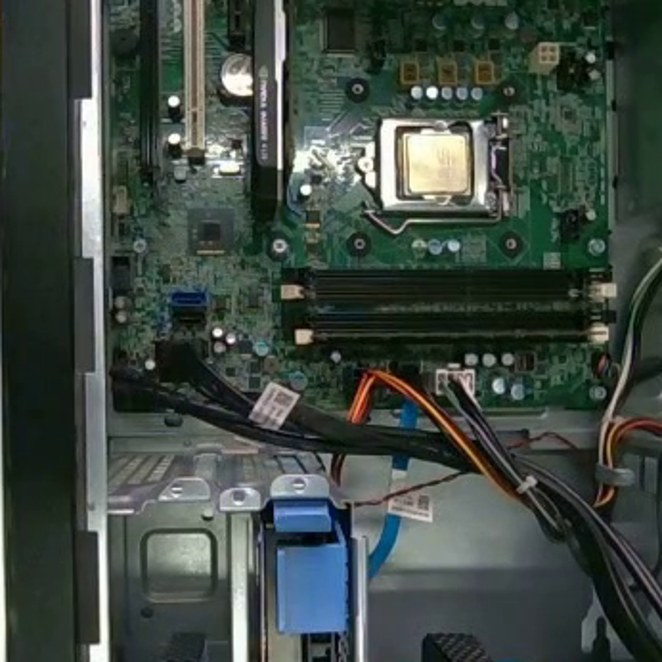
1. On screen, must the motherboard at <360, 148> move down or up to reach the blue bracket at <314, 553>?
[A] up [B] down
[B]
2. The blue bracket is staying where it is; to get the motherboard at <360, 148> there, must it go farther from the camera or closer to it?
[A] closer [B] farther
[A]
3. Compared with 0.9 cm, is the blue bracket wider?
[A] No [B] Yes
[B]
